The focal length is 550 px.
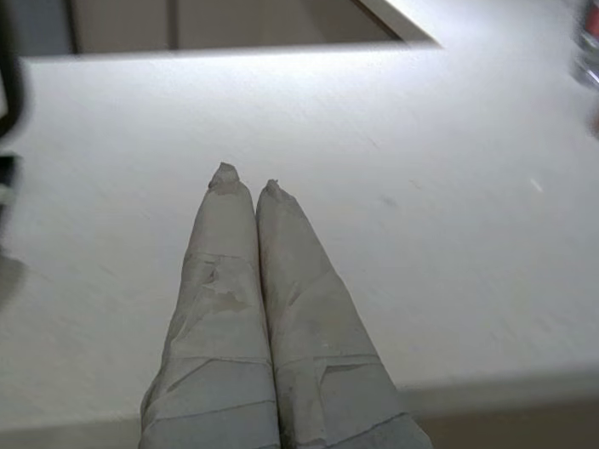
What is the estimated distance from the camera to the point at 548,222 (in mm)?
550

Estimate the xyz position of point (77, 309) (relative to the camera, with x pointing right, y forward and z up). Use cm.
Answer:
(-16.5, 38.7, -6.4)

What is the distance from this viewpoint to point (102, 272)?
421 mm

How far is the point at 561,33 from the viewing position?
3.153 feet

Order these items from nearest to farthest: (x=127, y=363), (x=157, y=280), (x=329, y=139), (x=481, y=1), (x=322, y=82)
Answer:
(x=127, y=363) < (x=157, y=280) < (x=329, y=139) < (x=322, y=82) < (x=481, y=1)

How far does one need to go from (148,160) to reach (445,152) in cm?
31.9

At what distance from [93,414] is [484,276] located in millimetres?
326

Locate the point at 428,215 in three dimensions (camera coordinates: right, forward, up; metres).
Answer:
(0.116, 0.534, 0.007)

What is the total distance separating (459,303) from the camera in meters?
0.45

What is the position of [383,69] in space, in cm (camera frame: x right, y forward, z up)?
(11.1, 79.0, 21.2)

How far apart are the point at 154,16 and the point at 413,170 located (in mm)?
1521

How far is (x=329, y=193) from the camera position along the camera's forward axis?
54.3 centimetres

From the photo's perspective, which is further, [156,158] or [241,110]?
[241,110]

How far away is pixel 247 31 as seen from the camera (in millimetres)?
1984

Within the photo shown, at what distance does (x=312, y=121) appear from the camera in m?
0.66

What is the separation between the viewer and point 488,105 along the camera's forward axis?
73.2cm

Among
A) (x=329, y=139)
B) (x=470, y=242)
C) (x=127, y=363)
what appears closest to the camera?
(x=127, y=363)

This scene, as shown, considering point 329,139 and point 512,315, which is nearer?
point 512,315

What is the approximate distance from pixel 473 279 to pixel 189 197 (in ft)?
0.84

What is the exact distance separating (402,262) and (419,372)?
0.359ft

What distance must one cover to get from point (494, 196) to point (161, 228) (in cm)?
32.6

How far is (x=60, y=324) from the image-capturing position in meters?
0.38
